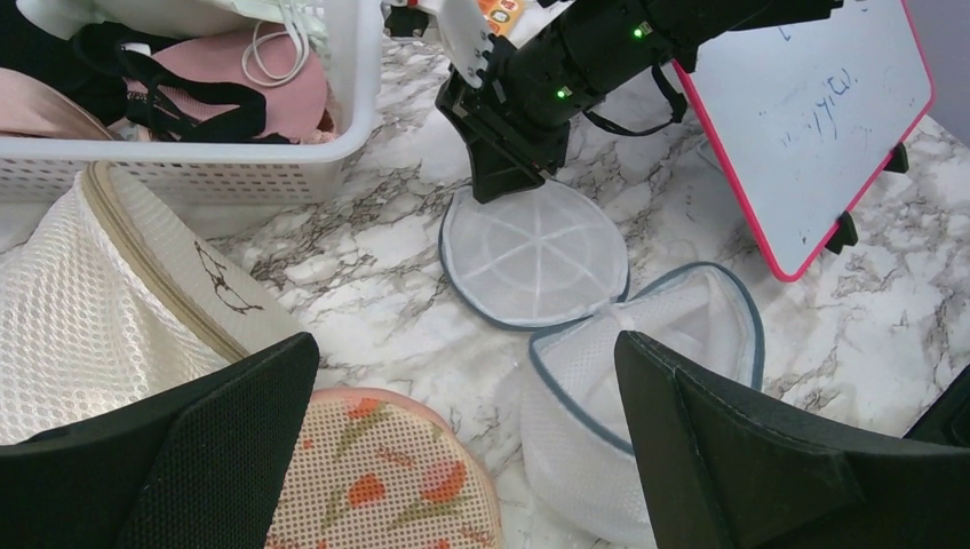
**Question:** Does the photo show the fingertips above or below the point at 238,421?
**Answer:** above

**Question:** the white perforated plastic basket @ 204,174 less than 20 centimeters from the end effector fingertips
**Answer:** no

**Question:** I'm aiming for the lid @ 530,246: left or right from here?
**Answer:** right

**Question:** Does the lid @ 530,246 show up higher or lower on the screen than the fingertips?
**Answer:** higher

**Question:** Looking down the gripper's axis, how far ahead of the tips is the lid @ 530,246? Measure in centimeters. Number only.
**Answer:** 20.9

